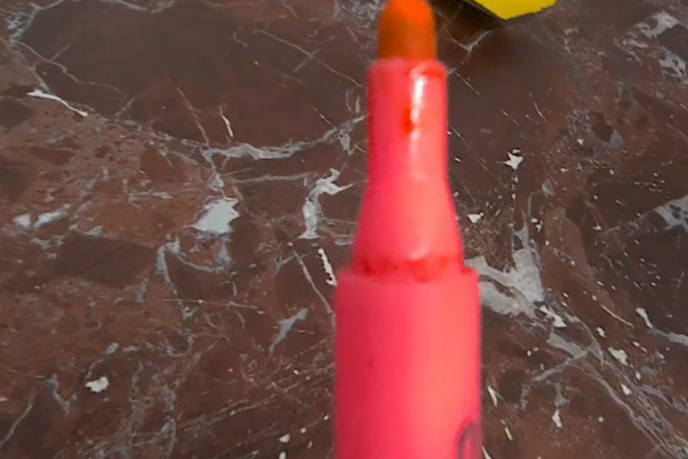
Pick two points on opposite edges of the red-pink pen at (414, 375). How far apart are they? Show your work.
True span ≈ 1.4 cm
Edge pixels: (335, 375), (481, 375)
Span in pixels = 481 - 335 = 146 px
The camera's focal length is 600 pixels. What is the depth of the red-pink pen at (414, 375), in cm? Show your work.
Distance from the camera = focal length · true span / span in pixels = 600 · 1.4 / 146 = 5.8 cm
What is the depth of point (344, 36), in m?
0.35
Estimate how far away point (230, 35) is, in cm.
32.6
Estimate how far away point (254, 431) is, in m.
0.20
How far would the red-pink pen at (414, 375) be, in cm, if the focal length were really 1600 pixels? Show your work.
Distance from the camera = focal length · true span / span in pixels = 1600 · 1.4 / 146 = 15.3 cm
